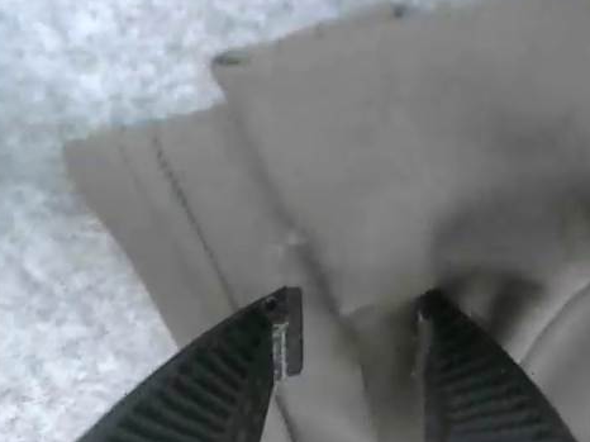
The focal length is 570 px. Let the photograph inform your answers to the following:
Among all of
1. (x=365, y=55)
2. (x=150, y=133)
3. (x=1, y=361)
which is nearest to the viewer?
(x=365, y=55)

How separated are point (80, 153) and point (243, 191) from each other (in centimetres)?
3.3

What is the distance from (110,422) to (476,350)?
6.3 centimetres

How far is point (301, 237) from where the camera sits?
117 mm

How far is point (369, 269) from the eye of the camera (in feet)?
0.371

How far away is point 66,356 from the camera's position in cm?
16.1

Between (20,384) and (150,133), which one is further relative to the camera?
(20,384)

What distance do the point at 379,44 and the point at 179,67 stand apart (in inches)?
1.44

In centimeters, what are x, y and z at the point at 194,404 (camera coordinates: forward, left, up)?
(9.4, 1.6, -3.0)

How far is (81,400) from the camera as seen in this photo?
17.4 centimetres

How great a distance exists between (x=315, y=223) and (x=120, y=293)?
5.8cm

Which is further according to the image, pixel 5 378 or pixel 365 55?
pixel 5 378

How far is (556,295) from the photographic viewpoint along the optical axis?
4.15 inches

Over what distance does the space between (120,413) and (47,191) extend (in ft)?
0.181

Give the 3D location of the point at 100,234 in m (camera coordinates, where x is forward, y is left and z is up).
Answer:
(0.131, 0.043, -0.003)

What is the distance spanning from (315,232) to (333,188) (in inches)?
0.46

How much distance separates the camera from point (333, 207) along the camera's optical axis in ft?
0.349

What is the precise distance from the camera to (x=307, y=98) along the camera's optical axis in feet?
0.311

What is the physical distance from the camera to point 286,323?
0.398 feet

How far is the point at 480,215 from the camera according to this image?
0.100 m

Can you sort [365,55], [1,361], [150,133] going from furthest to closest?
[1,361] → [150,133] → [365,55]

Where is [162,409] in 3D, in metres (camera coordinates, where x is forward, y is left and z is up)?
(0.093, 0.021, -0.030)

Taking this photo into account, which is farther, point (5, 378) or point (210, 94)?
point (5, 378)
